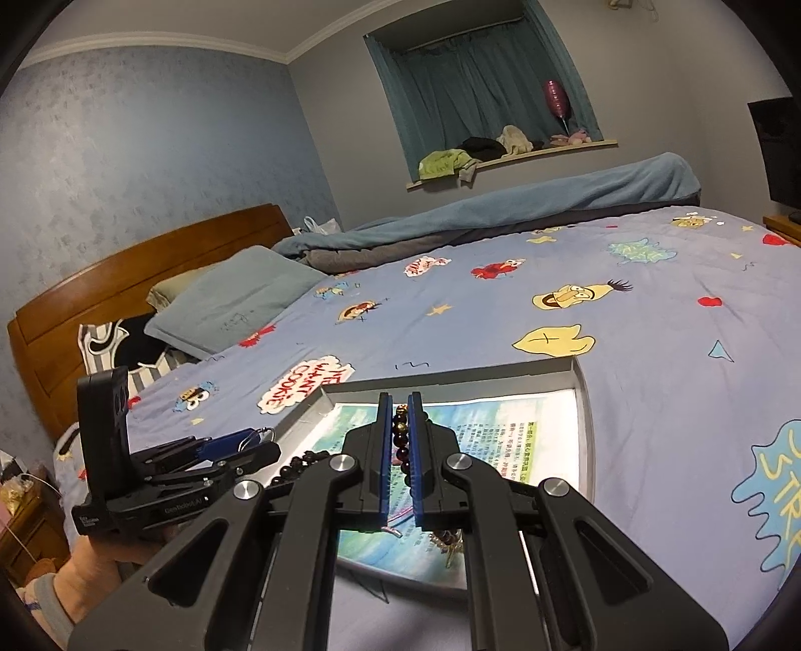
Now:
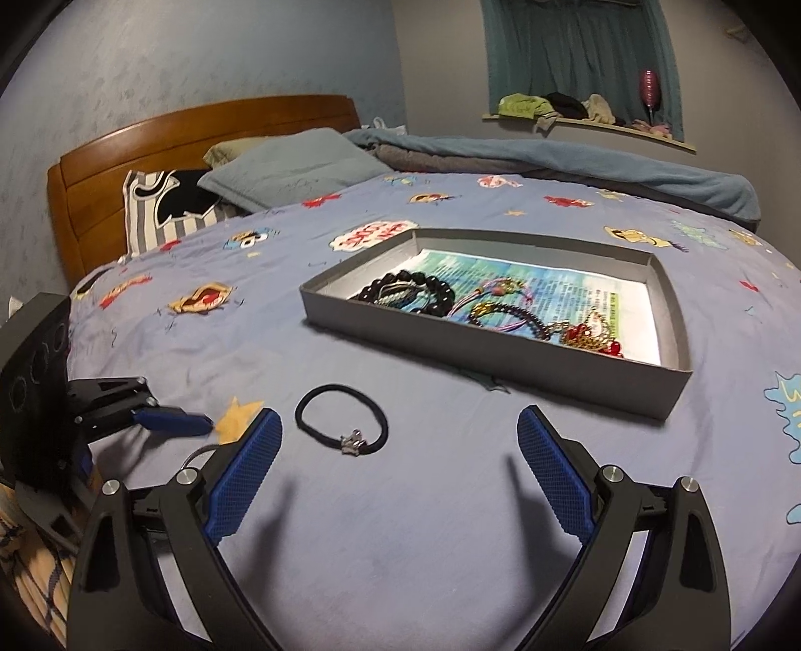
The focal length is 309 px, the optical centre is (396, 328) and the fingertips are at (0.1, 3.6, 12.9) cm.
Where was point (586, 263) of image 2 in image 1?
[501, 388]
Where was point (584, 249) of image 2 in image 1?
[496, 374]
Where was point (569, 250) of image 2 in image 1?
[480, 379]
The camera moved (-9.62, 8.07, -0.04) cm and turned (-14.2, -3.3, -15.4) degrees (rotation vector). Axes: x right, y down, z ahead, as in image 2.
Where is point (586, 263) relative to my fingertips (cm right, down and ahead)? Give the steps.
In image 1: (501, 388)
Lens distortion: too large to triangulate
Depth by eye ≈ 27.0 cm
Right of the camera ≈ 19.7 cm
Down from the camera ≈ -6.7 cm
From the fingertips = (right, down, depth) − fingertips = (19.7, -6.7, 27.0) − (0.1, 3.6, 12.9) = (19.6, -10.3, 14.1) cm
Is that point where the fingertips would close? no
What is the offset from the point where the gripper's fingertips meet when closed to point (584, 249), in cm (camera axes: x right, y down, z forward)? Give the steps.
In image 1: (496, 374)
Lens distortion: too large to triangulate
Depth by eye ≈ 26.7 cm
Right of the camera ≈ 19.3 cm
Down from the camera ≈ -8.1 cm
From the fingertips = (right, down, depth) − fingertips = (19.3, -8.1, 26.7) − (0.1, 3.6, 12.9) = (19.2, -11.7, 13.8) cm
Is that point where the fingertips would close? no
